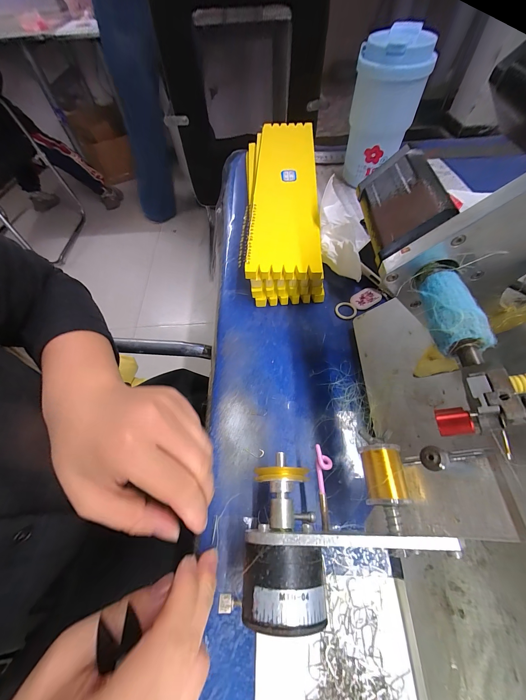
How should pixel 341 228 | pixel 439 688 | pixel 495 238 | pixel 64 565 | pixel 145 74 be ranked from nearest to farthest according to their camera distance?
pixel 495 238, pixel 439 688, pixel 64 565, pixel 341 228, pixel 145 74

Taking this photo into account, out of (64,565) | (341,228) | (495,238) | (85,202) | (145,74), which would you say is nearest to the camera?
(495,238)

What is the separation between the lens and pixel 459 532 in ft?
0.442

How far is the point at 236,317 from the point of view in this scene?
1.011ft

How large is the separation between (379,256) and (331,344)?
5.43 inches

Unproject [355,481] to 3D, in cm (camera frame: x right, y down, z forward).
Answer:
(7.6, 10.8, 21.7)

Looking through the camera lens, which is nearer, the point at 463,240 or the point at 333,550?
the point at 463,240

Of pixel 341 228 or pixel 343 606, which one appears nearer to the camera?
pixel 343 606

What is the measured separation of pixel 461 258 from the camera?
0.132 m

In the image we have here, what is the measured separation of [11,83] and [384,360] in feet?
6.039

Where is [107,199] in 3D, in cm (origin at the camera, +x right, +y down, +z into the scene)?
(-89.4, -86.3, 151.6)

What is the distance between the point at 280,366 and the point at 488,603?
0.206 metres

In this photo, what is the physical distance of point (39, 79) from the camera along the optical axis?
3.713 feet

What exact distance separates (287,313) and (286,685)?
289mm

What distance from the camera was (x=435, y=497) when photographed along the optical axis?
14.7 centimetres

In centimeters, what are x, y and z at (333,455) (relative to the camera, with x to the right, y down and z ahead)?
(6.0, 9.0, 22.6)

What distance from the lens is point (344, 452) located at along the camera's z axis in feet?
0.745

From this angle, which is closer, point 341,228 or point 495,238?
point 495,238

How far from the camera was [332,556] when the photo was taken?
0.192 m

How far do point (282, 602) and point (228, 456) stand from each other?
0.357 feet

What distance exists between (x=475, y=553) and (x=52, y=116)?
1892 millimetres

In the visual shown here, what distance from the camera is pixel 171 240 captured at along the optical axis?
1502 millimetres

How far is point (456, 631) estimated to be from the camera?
0.486 feet
